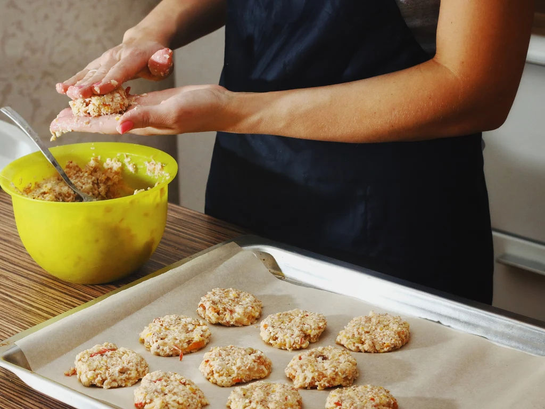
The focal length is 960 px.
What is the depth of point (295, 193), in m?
1.186
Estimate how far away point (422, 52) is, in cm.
109.2
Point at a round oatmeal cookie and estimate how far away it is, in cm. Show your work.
Location: (374, 333)
Endpoints: (337, 336), (409, 331)
Size in the image = sqrt((409 - 337)^2 + (336 - 331)^2) = 72 px
True size ≈ 7.0 cm
Depth = focal length * true size / size in the image = 960 * 7.0 / 72 = 93.3 cm
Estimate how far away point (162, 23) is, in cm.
122.2
